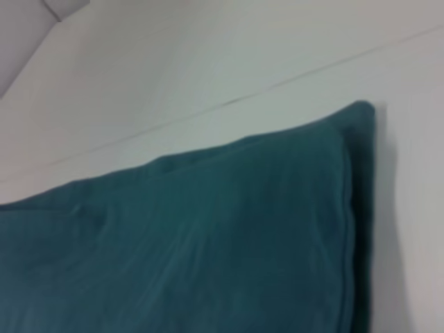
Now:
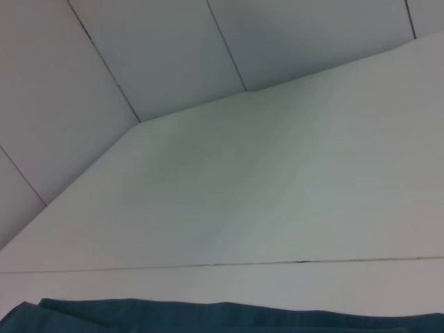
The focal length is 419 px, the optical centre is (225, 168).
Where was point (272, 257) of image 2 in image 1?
[201, 104]
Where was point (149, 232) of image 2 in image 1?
[82, 120]
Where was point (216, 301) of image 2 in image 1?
[153, 158]
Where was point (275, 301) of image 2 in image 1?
[207, 141]
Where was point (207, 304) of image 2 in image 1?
[144, 164]
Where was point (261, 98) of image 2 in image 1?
out of view
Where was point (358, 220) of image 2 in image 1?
[280, 47]
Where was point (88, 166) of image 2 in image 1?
[15, 78]
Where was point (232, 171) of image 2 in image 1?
[157, 39]
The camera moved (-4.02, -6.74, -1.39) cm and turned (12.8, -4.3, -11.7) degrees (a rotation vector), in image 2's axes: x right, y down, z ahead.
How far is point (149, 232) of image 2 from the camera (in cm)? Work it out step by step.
Same point in image 1: (82, 120)
Lens distortion: small
Without the rotation = (82, 120) rotated by (-12.8, 4.3, 11.7) degrees = (120, 189)
Shift in y = 189 - 232 = -43 px
Pixels from centre = 189 - 168 = 21 px
Depth = (focal length * move down - pixels from centre * move ahead) / shift = (419 * (-6.74) - 21 * (-1.39)) / (-43) = (-2824.06 - (-29.19)) / (-43) = -2794.87 / (-43) = 65.0 cm
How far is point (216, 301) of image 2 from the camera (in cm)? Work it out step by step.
Same point in image 1: (153, 158)
Lens distortion: small
Without the rotation = (153, 158) rotated by (-12.8, 4.3, 11.7) degrees = (178, 240)
Shift in y = 240 - 301 = -61 px
Pixels from centre = 240 - 168 = 72 px
Depth = (focal length * move down - pixels from centre * move ahead) / shift = (419 * (-6.74) - 72 * (-1.39)) / (-61) = (-2824.06 - (-100.08)) / (-61) = -2723.98 / (-61) = 44.7 cm
